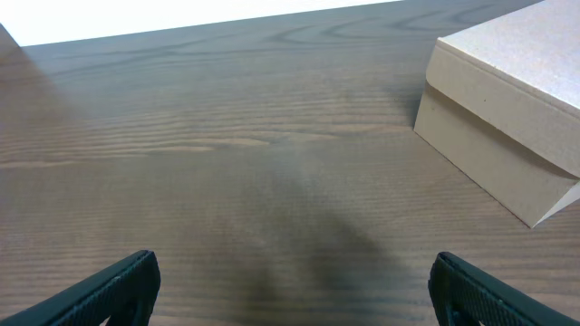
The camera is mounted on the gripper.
How much more must the gripper move forward for its fingers to be level with the box seen at x=498, y=117? Reply in plain English.

Still 13.1 cm.

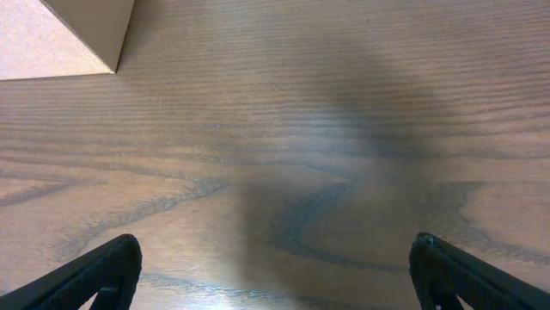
How much more must the gripper move forward for its fingers to be level with the box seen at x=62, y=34? Reply in plain English.

Still 13.3 cm.

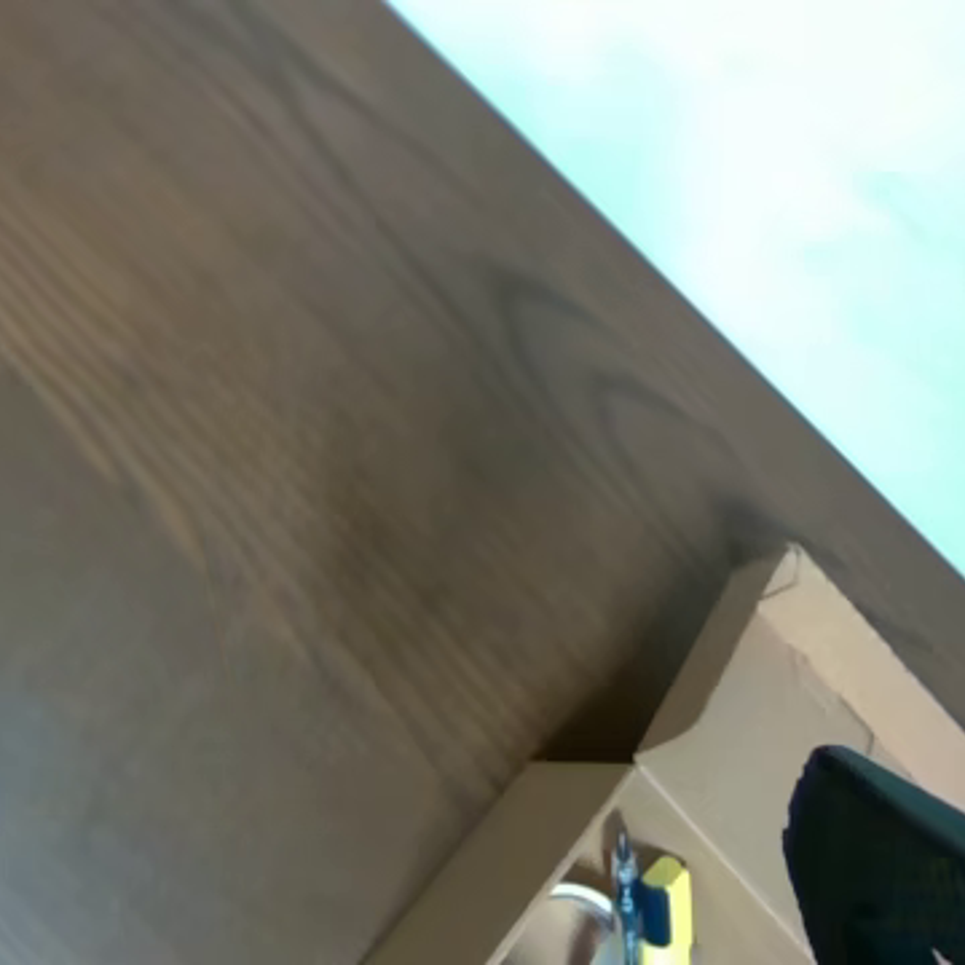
How much more must the gripper move forward for its fingers to be level with the box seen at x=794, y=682? Reply in plain English.

Still 25.9 cm.

